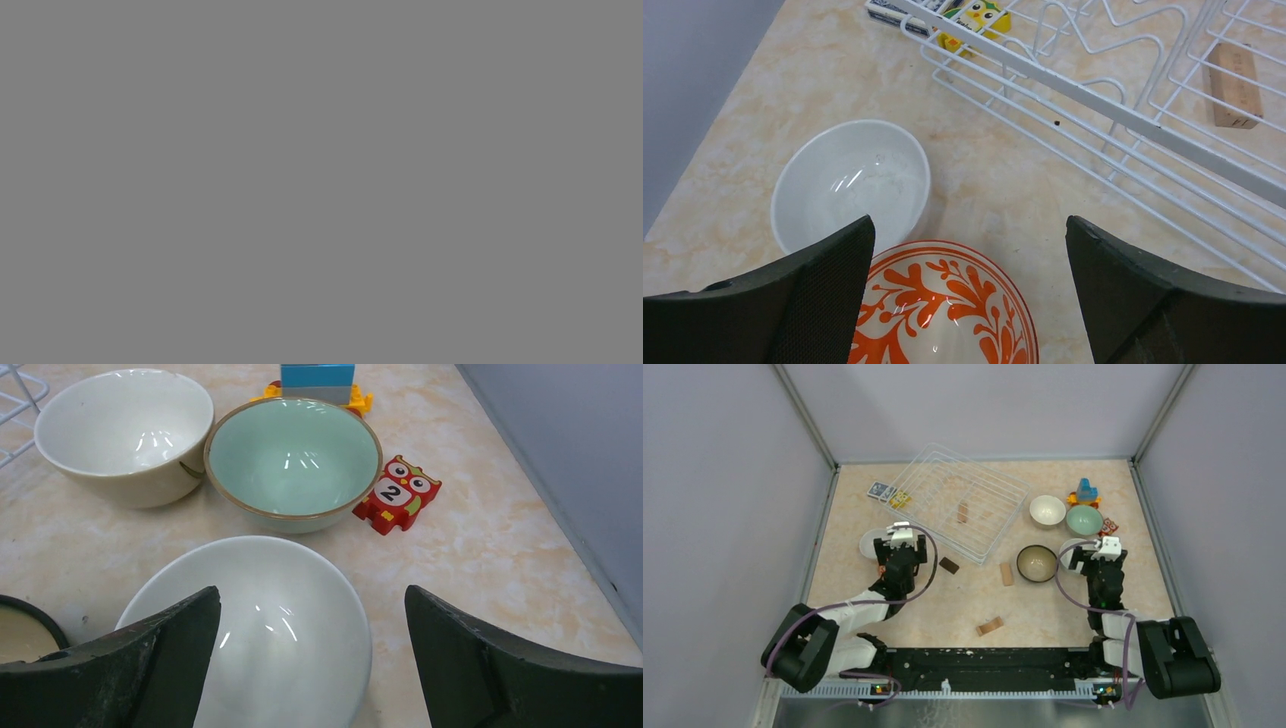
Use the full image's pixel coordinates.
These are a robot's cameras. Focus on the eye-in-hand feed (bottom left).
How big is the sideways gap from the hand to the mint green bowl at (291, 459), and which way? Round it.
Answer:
2 cm to the left.
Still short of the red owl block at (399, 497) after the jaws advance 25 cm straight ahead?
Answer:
Nope.
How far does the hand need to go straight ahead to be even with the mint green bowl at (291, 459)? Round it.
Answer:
Roughly 14 cm.
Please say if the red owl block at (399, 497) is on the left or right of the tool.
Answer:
Right.
